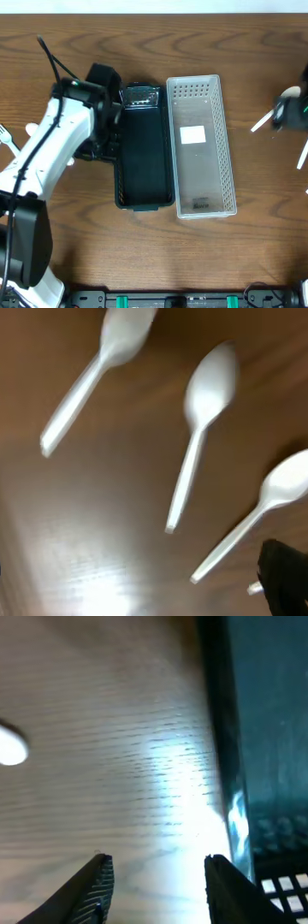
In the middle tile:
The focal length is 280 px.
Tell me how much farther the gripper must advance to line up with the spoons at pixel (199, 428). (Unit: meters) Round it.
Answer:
0.18 meters
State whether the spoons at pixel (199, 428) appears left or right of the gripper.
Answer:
right
